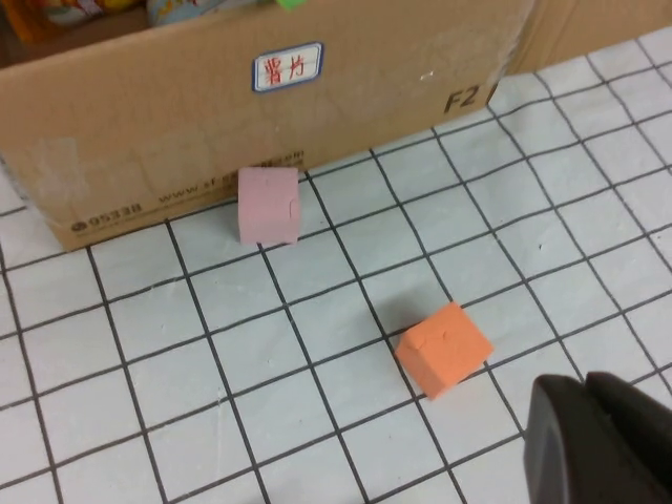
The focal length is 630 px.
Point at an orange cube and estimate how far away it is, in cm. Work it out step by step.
Location: (444, 349)
Opposite edges: (410, 375), (474, 323)
Apparent size = sqrt((474 - 410)^2 + (375 - 323)^2) = 82 px
Real size: about 4.6 cm
Depth = focal length * real size / apparent size = 630 * 4.6 / 82 = 35.3 cm
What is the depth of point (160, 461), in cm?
33.2
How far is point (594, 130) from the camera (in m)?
0.443
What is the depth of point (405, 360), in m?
0.354
